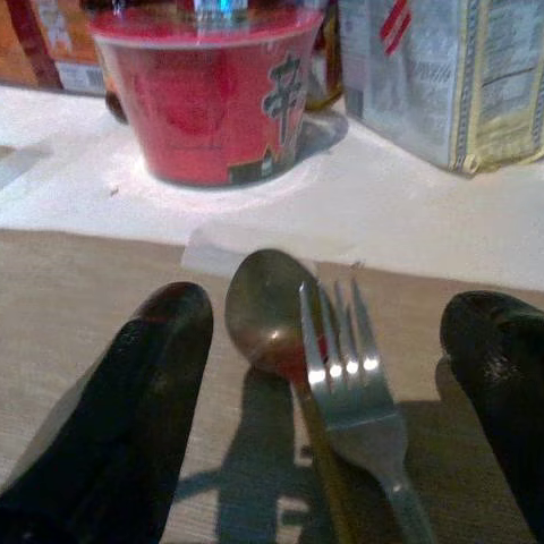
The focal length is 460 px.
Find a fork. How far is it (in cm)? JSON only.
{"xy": [363, 418], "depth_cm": 13.6}
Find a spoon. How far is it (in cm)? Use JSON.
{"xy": [262, 299], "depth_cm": 17.3}
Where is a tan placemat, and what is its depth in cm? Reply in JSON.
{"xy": [27, 305], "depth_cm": 19.0}
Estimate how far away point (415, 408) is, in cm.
14.1
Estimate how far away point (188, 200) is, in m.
0.26
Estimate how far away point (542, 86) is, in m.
0.26
